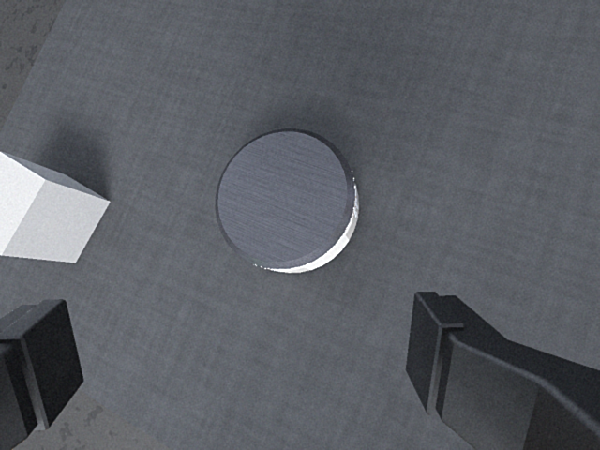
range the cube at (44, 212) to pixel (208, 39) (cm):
17.6
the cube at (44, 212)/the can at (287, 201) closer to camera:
can
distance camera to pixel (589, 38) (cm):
20.6
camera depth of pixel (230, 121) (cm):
25.6
